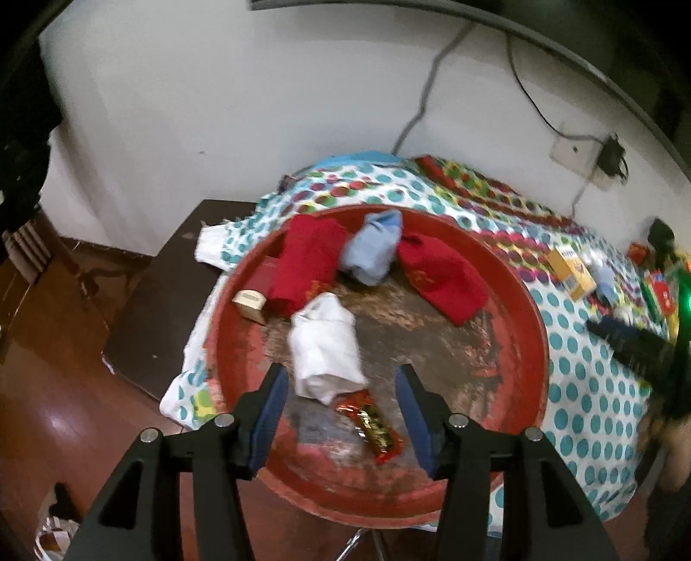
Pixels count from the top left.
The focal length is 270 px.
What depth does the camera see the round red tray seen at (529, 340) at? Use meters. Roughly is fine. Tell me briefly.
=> Roughly 0.23 meters.
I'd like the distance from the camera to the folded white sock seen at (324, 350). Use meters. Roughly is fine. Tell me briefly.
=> Approximately 0.18 meters.
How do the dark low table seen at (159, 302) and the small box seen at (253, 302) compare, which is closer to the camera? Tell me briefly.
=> The small box.
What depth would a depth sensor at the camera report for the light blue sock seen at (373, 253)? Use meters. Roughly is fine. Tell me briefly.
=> Somewhere near 0.25 meters.
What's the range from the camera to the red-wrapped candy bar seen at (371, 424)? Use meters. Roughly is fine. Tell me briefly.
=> Maybe 0.18 meters.
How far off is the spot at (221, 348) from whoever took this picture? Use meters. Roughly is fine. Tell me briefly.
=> Around 0.21 meters.
